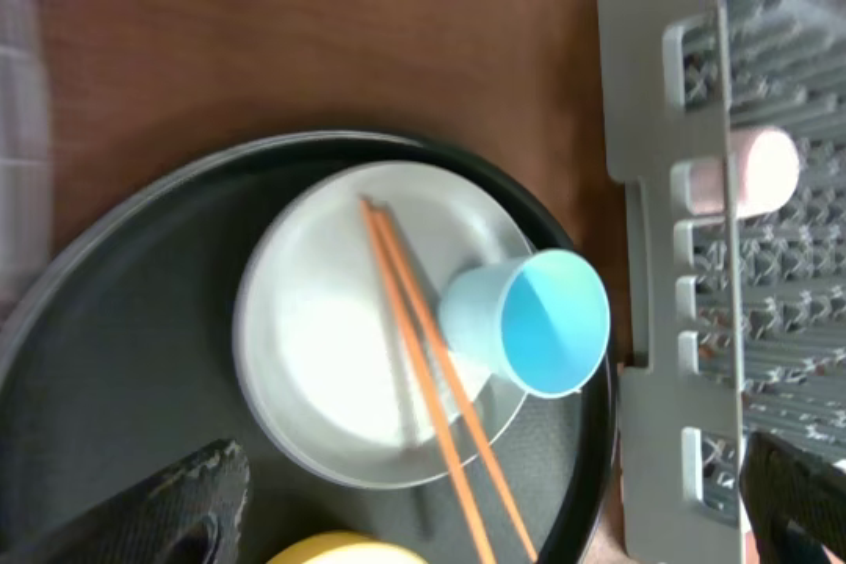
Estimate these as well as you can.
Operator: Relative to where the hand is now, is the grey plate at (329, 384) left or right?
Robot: left
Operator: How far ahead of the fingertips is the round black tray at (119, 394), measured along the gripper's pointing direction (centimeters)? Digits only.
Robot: 12.0
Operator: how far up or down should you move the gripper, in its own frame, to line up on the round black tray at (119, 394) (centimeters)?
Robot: down: 8.0
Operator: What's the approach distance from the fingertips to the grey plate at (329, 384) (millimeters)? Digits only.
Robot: 162
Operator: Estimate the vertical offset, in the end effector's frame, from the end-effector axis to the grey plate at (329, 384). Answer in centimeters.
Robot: down: 10.6
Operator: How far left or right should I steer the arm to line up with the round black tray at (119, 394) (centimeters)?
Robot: left: 17.9
